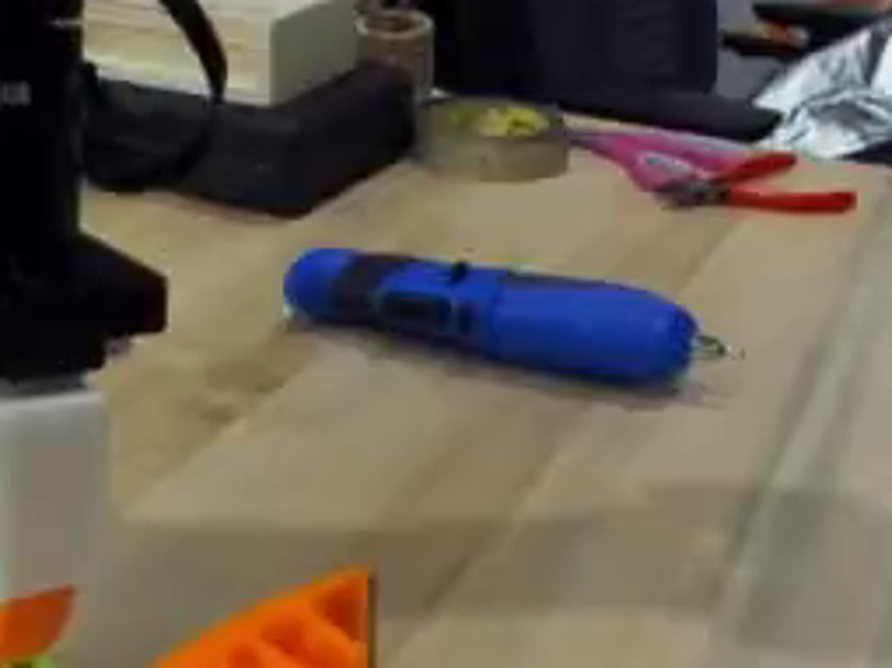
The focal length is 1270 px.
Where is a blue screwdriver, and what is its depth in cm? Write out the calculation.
Location: (603, 334)
Endpoints: (291, 272), (717, 353)
Span in pixels = sqrt((717 - 291)^2 + (353 - 272)^2) = 434 px
Physical span: about 22.1 cm
Depth = focal length * physical span / span in pixels = 1270 * 22.1 / 434 = 64.7 cm
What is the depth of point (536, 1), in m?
1.683
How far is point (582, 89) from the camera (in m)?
1.510
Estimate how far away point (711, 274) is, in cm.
73.3
